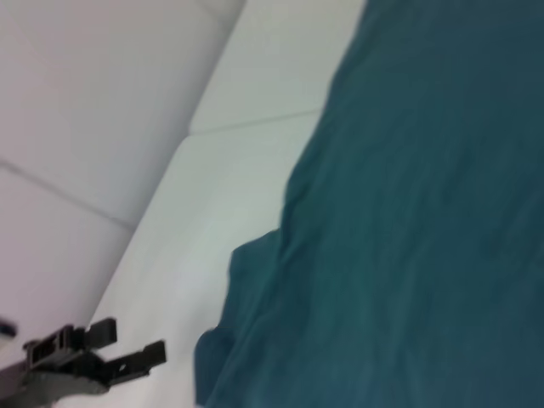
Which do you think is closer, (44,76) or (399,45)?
(399,45)

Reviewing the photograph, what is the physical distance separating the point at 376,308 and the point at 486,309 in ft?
0.279

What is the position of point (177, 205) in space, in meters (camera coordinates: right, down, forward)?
(-0.141, -0.002, 0.728)

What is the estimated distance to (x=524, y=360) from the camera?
0.296 metres

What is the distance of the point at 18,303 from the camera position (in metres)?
0.745

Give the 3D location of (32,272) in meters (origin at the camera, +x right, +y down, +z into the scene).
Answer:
(-0.354, 0.096, 0.754)

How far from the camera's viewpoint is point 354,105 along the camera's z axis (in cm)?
52.0

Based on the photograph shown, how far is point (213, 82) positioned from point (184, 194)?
21.3 centimetres

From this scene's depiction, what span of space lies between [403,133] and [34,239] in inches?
22.06

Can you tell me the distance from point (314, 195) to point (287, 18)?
0.350m

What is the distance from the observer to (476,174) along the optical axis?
376mm

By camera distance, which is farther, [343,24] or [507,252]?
[343,24]

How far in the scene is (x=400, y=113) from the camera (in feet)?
1.529

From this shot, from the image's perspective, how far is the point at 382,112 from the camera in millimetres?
486

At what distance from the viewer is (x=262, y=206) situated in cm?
56.6

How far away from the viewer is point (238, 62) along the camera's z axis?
0.797 m

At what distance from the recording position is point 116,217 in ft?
2.688

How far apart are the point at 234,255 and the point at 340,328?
0.180m

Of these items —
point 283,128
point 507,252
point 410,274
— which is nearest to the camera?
point 507,252

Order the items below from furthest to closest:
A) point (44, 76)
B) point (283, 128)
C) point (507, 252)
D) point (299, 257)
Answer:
1. point (44, 76)
2. point (283, 128)
3. point (299, 257)
4. point (507, 252)

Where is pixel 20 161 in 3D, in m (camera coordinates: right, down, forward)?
(-0.362, -0.064, 0.736)

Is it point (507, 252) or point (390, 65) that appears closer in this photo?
point (507, 252)

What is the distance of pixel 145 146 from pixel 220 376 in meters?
0.466
